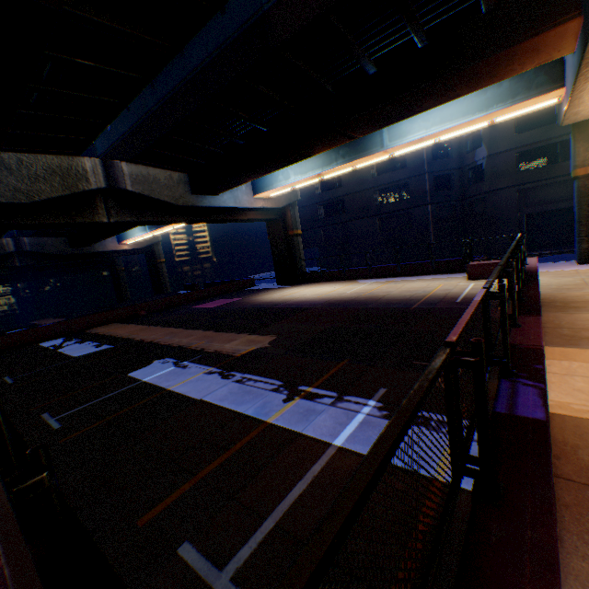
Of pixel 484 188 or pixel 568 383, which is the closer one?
pixel 568 383

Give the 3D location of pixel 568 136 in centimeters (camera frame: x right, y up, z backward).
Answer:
(2095, 1208, -2253)

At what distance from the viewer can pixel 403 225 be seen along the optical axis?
31.6 m

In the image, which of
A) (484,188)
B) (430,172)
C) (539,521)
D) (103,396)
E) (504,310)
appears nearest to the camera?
(539,521)

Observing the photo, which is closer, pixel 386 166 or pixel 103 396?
pixel 103 396

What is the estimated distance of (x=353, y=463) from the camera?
4.22 meters

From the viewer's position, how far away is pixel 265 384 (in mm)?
7270

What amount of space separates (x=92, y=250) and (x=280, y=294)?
94.0ft

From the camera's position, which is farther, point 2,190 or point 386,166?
point 386,166

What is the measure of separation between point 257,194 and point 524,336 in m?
20.2

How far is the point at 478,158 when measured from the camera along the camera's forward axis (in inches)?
1062

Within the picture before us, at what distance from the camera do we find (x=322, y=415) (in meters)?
5.54

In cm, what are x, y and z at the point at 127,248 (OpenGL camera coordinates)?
(-2265, 618, -3994)

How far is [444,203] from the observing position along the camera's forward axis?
29688 millimetres

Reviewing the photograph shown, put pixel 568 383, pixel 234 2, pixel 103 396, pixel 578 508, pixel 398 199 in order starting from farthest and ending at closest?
pixel 398 199 → pixel 234 2 → pixel 103 396 → pixel 568 383 → pixel 578 508

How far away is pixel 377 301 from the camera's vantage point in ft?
48.1

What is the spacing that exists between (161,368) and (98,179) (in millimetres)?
10877

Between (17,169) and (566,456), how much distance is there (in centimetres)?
1873

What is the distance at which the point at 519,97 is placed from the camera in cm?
1230

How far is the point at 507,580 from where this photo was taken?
1786 mm

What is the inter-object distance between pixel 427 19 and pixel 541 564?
41.0 feet

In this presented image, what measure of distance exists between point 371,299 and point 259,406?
1048cm

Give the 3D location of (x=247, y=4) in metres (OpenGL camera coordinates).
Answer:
(-1.47, 9.01, -9.14)
